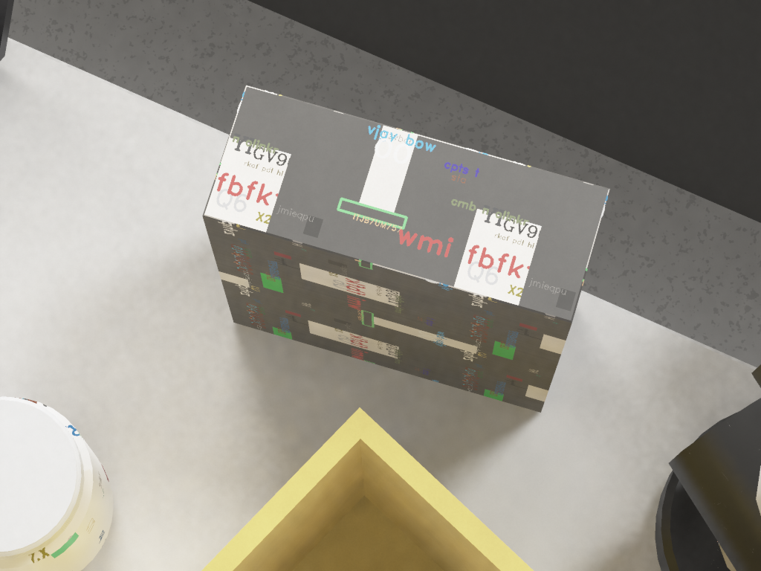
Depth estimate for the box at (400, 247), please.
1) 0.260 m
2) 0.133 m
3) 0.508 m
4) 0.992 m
4
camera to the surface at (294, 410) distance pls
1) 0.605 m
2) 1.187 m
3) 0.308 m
2
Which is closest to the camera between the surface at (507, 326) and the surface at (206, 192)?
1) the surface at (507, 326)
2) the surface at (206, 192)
1
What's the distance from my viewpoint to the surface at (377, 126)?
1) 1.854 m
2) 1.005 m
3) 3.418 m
2
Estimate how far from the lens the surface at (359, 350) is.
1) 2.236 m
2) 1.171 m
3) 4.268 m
2
